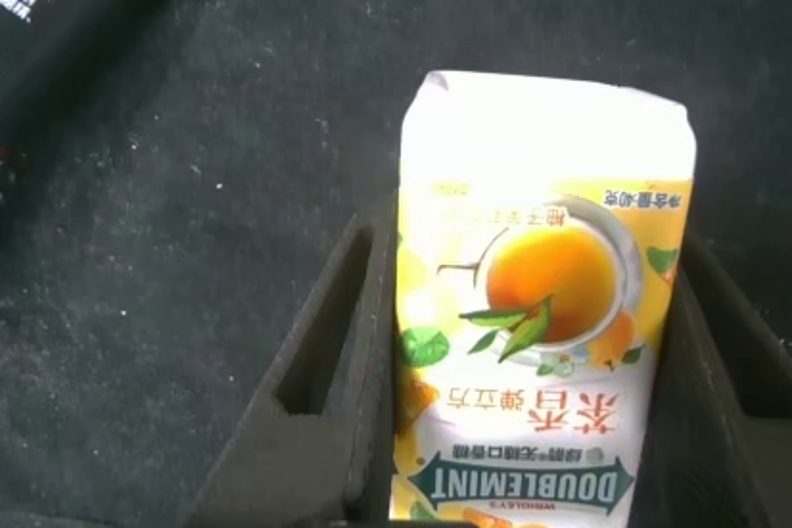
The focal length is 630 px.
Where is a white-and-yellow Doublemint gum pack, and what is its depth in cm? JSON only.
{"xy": [545, 162], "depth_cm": 8.4}
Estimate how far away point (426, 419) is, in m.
0.10
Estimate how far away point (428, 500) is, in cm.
10.4
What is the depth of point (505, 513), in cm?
10.4
